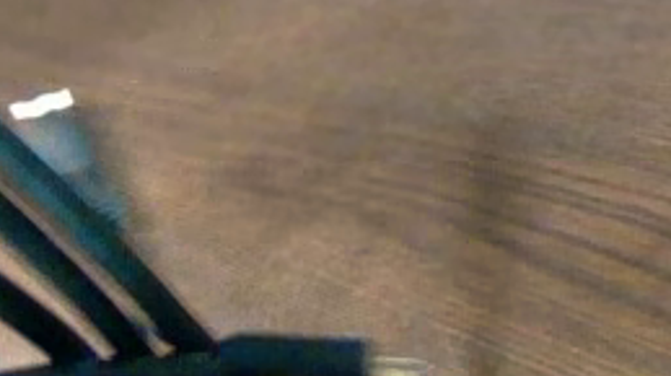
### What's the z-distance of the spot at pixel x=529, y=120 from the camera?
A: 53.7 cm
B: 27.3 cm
B

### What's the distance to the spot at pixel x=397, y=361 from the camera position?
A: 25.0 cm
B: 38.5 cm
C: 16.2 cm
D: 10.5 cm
A

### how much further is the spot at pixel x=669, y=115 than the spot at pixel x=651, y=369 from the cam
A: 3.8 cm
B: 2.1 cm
A

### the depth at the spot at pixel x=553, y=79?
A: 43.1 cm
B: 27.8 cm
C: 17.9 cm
B

